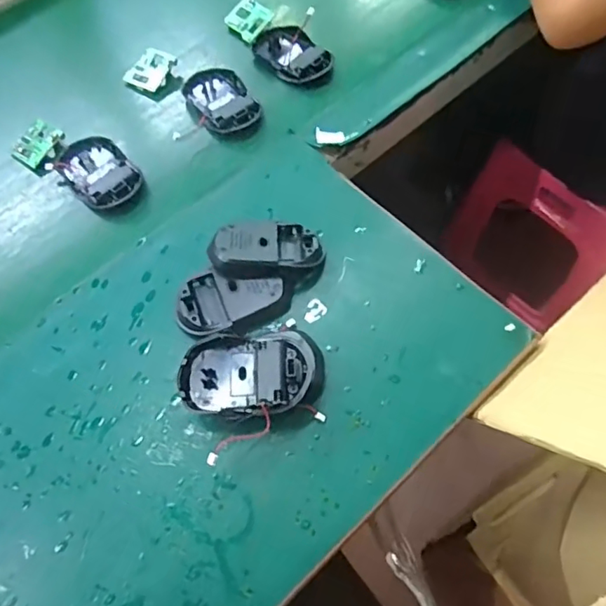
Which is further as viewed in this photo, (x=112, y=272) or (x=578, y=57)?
(x=578, y=57)

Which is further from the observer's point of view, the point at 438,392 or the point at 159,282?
the point at 159,282

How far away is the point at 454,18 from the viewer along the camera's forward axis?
626 millimetres

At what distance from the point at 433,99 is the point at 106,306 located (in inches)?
15.45

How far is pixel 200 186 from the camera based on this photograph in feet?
1.712

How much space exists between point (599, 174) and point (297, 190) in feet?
1.611

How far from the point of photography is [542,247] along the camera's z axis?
965 millimetres

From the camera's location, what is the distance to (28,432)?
418 mm

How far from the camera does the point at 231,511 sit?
1.273 ft

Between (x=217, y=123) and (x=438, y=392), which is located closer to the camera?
(x=438, y=392)

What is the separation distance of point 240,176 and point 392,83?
193mm

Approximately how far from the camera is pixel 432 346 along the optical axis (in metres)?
0.442

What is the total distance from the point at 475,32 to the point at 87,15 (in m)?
0.475

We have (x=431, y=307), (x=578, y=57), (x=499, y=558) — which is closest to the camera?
(x=431, y=307)

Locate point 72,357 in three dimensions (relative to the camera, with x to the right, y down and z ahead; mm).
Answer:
(-187, 44, 446)

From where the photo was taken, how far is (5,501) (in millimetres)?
398

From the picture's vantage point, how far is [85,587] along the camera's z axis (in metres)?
0.371

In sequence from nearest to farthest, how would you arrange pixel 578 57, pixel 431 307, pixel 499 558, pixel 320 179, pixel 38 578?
pixel 38 578
pixel 431 307
pixel 320 179
pixel 499 558
pixel 578 57

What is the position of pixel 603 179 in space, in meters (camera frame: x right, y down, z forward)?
(0.420, -0.172, 0.768)

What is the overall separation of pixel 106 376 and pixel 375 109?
0.362m

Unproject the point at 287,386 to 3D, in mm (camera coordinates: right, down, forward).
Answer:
(-11, 60, 396)

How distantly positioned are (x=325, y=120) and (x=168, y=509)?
1.273ft

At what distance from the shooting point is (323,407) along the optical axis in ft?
1.374
